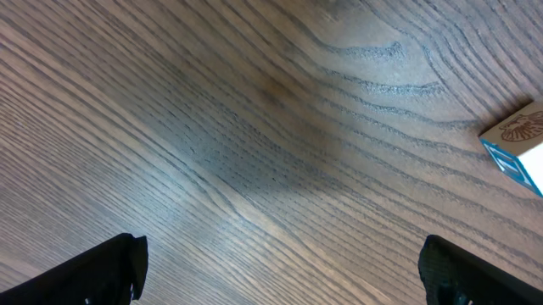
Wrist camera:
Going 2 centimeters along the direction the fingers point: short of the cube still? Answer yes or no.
Yes.
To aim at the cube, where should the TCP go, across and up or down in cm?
right by 11.5; up by 2.0
